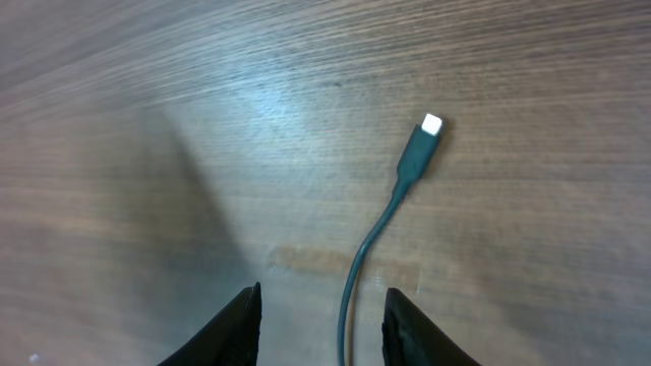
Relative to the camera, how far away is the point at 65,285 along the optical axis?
304 millimetres

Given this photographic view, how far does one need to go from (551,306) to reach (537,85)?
0.09 m

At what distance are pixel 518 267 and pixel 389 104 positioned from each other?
0.306 feet

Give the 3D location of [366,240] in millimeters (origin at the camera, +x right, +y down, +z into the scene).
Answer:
(23, 30, 170)

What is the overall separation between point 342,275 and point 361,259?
0.052 ft

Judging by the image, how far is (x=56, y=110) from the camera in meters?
0.28

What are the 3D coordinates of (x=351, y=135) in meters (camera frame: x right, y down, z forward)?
(0.015, -0.024, 0.168)

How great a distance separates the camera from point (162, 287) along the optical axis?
0.24 meters

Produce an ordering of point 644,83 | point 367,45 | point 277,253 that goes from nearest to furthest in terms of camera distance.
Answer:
point 644,83
point 367,45
point 277,253

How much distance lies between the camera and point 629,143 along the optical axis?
4.81 inches

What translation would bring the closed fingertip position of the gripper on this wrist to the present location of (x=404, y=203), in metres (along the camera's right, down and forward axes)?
(0.040, -0.024, 0.066)

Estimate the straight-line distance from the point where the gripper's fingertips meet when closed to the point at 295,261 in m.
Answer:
0.10

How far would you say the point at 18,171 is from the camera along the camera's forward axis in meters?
0.32

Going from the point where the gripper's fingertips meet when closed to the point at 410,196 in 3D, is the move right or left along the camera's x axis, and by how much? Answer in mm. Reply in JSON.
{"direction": "right", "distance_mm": 43}

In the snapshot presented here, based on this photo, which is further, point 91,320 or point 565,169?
point 91,320

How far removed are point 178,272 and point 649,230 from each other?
0.842 feet

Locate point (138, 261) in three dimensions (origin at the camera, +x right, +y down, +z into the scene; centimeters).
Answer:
(-14.2, 6.2, 25.3)

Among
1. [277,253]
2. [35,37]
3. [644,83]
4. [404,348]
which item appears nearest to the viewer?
[404,348]

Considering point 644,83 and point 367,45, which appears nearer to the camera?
point 644,83

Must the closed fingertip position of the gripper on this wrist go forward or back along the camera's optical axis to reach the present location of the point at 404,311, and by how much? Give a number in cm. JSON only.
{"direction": "back", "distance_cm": 1.9}

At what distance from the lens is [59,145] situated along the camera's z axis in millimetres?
281

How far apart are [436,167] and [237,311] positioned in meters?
0.11

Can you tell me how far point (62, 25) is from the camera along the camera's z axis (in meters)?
0.26

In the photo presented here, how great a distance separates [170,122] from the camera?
0.22 metres

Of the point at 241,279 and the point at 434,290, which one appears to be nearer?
the point at 434,290

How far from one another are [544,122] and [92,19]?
0.30 meters

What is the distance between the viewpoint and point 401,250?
0.16m
